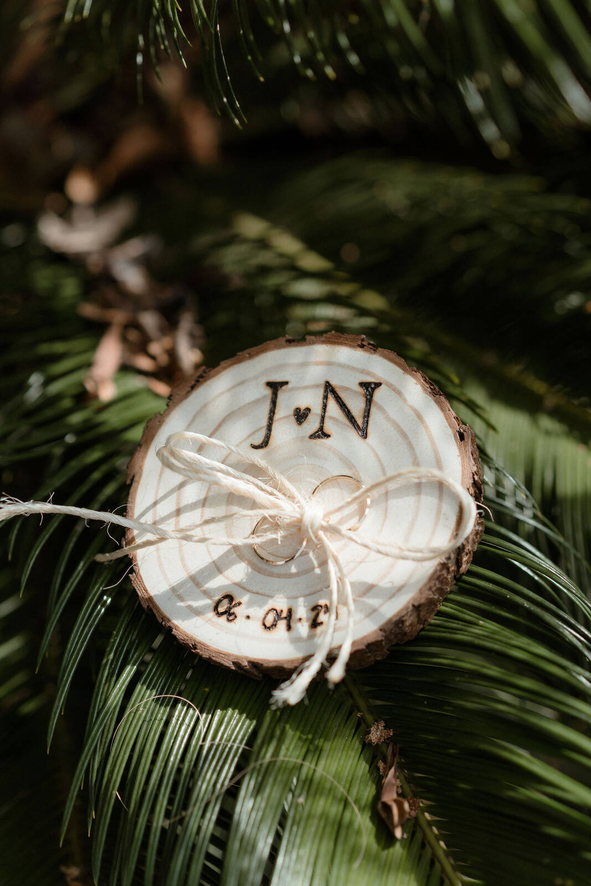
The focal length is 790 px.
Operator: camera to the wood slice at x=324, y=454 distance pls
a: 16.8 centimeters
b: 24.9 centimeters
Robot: b
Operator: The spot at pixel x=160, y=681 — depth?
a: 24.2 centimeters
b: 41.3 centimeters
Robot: a
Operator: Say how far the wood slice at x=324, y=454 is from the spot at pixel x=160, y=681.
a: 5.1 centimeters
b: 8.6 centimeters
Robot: b
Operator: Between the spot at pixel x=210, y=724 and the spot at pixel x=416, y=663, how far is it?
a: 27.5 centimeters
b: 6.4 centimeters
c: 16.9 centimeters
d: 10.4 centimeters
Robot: b
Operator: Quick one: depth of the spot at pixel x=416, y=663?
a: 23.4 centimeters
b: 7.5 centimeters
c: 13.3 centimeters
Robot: a
